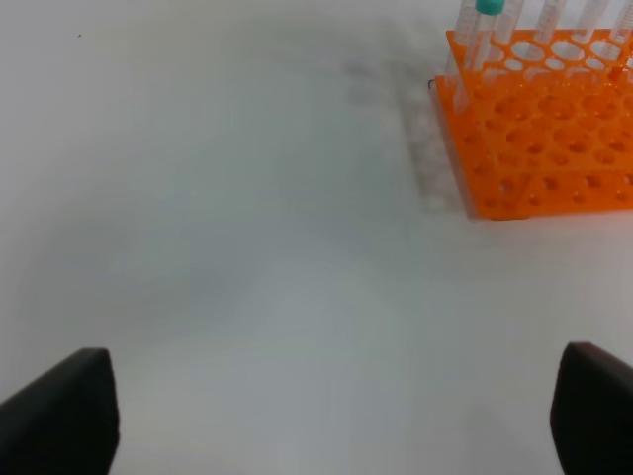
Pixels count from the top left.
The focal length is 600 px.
* **the rack located at (544, 129) horizontal side vs hand:** right
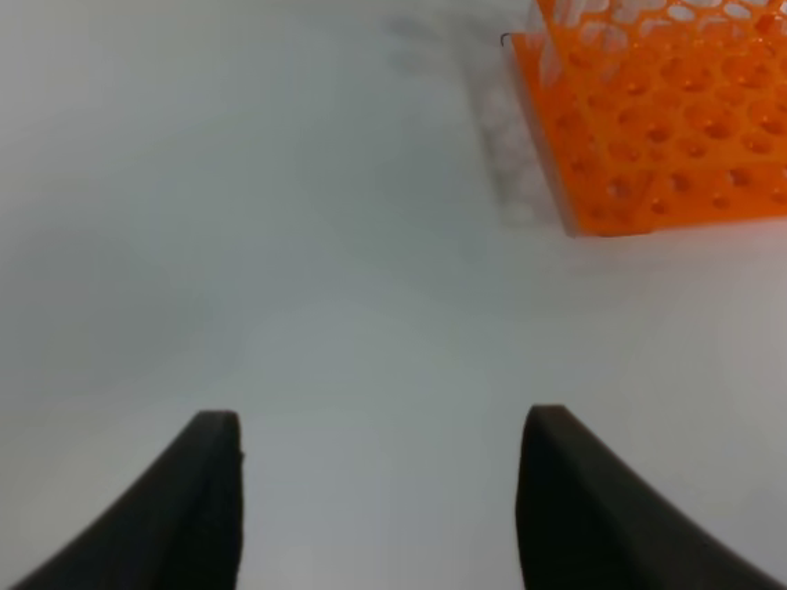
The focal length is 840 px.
* **the rack located at (671, 105) horizontal side vs hand:** right
